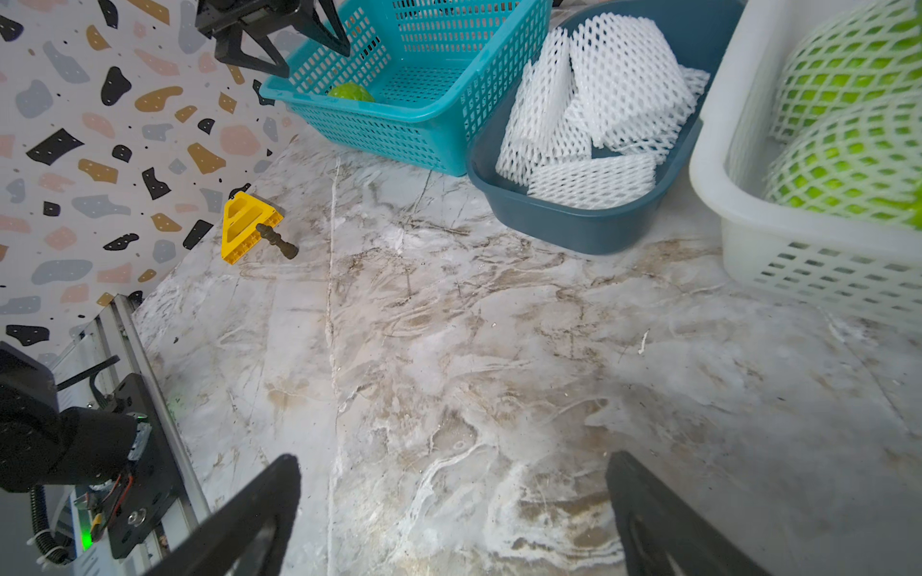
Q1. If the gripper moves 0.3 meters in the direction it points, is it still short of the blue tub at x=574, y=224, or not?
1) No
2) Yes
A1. 1) No

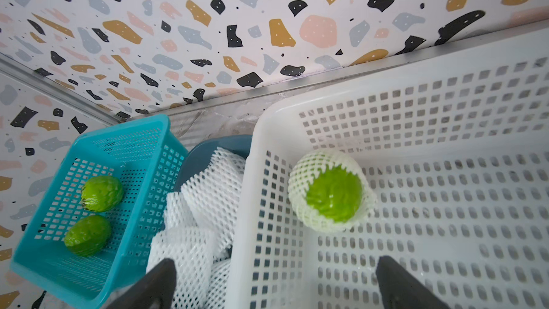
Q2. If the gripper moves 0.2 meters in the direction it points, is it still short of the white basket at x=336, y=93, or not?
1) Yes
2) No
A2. 2) No

